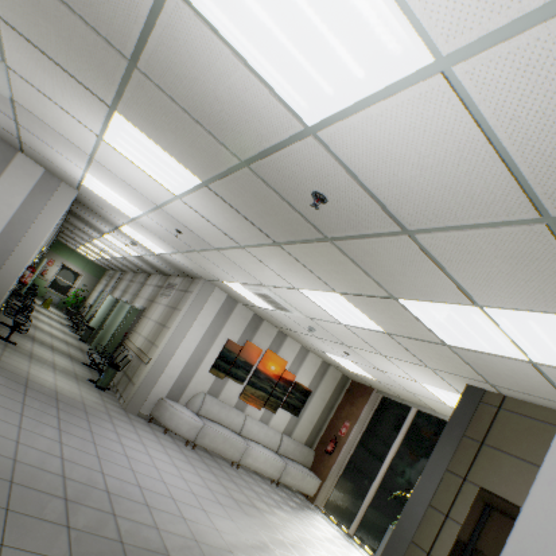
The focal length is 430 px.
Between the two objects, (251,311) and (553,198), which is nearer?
(553,198)

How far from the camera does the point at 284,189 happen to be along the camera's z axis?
3.60 metres

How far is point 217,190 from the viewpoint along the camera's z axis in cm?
445

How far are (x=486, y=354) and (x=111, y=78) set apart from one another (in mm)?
4241

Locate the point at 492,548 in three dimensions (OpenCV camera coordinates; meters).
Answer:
(2.39, 3.02, 4.39)

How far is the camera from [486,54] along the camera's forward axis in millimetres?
1700

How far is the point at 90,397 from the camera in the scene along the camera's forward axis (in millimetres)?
8363

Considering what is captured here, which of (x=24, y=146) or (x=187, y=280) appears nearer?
(x=24, y=146)

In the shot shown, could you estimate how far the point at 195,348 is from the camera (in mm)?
9618

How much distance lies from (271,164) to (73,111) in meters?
2.56

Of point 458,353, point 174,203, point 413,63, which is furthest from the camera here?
point 174,203

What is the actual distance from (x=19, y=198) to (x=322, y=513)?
9099 mm

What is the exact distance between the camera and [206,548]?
4436mm

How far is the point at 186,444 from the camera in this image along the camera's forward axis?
8.70 m

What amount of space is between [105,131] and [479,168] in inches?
153

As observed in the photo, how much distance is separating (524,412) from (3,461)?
224 inches

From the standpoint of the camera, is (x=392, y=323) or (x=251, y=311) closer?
(x=392, y=323)

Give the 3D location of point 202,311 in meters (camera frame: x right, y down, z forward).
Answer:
(-1.68, 0.81, 9.68)

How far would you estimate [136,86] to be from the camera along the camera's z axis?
3472 millimetres

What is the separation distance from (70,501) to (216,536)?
188 centimetres

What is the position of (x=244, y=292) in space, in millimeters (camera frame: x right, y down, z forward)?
(-663, 348, 8631)

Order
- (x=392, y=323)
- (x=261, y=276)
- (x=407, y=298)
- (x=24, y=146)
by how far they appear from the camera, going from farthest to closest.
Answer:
(x=24, y=146) → (x=261, y=276) → (x=392, y=323) → (x=407, y=298)

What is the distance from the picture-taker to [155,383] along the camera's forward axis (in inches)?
362
